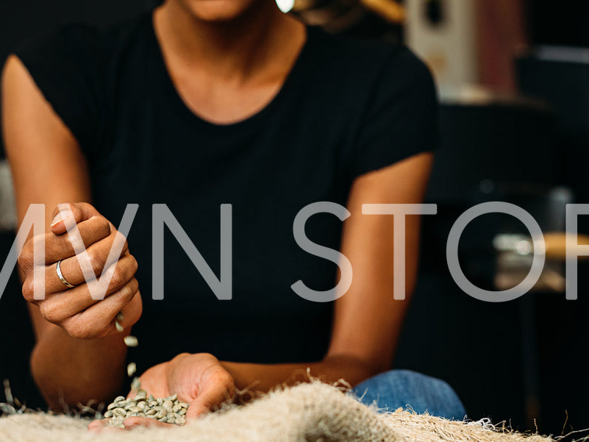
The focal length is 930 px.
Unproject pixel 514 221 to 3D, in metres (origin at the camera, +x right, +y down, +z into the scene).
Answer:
(0.46, 0.00, 1.96)

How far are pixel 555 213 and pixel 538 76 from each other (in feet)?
1.23

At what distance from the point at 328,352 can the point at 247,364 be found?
18 centimetres

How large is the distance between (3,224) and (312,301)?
83 centimetres

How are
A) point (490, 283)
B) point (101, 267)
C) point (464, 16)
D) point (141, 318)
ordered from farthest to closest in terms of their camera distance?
1. point (464, 16)
2. point (490, 283)
3. point (141, 318)
4. point (101, 267)

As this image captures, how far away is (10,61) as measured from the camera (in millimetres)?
974

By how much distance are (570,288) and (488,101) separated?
48 centimetres

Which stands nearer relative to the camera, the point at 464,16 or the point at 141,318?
the point at 141,318

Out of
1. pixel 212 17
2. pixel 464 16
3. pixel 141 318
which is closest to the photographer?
pixel 141 318

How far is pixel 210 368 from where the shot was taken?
0.63 meters

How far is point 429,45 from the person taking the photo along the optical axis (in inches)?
148

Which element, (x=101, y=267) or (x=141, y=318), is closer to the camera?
(x=101, y=267)

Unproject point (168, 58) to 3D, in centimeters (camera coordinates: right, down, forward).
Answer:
(-14, -17, 100)

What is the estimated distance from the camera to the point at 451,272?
193 centimetres

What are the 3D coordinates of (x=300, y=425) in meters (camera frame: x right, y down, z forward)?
(0.00, 0.10, 0.45)

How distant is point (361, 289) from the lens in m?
0.95

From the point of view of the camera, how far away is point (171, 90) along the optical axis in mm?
972

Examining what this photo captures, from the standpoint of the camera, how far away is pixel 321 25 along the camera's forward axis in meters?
2.16

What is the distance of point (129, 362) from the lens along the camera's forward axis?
0.74 meters

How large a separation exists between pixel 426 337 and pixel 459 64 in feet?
7.31

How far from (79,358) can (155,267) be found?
177 mm

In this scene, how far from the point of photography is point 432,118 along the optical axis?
1.08m

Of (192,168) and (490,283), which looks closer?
(192,168)
